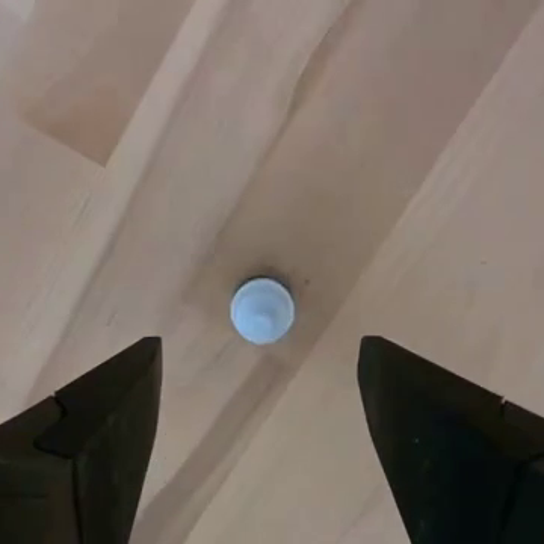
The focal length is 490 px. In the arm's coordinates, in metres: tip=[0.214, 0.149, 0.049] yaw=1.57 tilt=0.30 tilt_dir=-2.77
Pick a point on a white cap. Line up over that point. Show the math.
White cap: pixel (262, 309)
Going straight down, the gripper lands at: (268, 331)
Error right in the image ≈ -0.002 m
Error up in the image ≈ 0.006 m
Image right, in the arm's axes = (cos(yaw), sin(yaw)) = (cos(1.57), sin(1.57)) = (0.001, 1.000)
Image up, in the arm's axes = (-sin(yaw), cos(yaw)) = (-1.000, 0.001)
Move = error right × image right + error up × image up = -0.002 × (0.001, 1.000) + 0.006 × (-1.000, 0.001) = (-0.006, -0.002) m
Goal = tip + move = (0.214, 0.149) + (-0.006, -0.002) = (0.208, 0.147) m
Length of the move = √((-0.006)² + (-0.002)²) = 0.006 m
Lined up before the move (within 0.02 m)? 0.006 < 0.02, so yes
